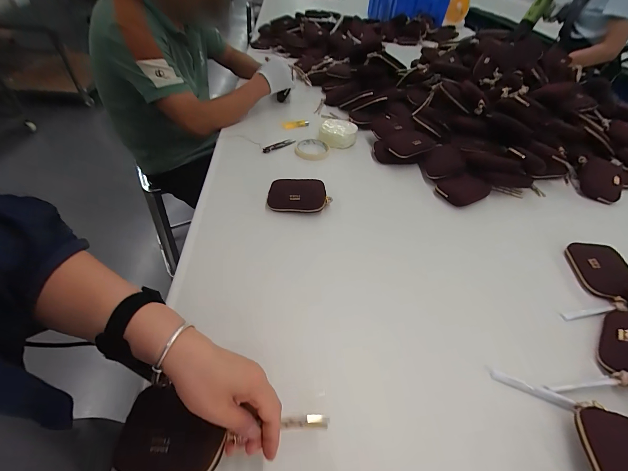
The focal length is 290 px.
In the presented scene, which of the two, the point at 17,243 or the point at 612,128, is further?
the point at 612,128

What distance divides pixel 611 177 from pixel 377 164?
557mm

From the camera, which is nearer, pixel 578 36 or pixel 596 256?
pixel 596 256

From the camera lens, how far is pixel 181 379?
25.6 cm

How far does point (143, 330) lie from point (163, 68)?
71.6 centimetres

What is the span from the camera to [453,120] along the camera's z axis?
0.77m

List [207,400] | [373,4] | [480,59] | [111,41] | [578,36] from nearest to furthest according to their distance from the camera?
[207,400] → [111,41] → [480,59] → [578,36] → [373,4]

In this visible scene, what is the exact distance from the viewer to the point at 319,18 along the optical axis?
1451 mm

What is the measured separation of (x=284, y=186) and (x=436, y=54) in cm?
100.1

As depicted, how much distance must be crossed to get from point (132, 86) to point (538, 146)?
1051mm

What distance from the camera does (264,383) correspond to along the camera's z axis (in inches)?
10.91

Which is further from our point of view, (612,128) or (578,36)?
(578,36)

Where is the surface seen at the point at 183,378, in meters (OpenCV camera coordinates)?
(-0.116, 0.126, 0.255)

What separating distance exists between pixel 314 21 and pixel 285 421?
5.368ft

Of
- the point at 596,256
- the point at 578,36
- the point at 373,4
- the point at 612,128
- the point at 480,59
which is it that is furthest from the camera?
the point at 373,4

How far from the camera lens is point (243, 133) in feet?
2.66

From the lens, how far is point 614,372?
386mm

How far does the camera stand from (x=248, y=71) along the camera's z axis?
1013mm

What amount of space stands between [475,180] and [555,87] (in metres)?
0.46

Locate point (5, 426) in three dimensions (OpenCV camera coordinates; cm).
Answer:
(-21.0, 13.0, 19.6)

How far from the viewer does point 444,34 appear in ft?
6.12

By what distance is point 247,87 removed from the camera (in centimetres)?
84.7

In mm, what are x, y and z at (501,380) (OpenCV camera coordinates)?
(246, 191, 380)
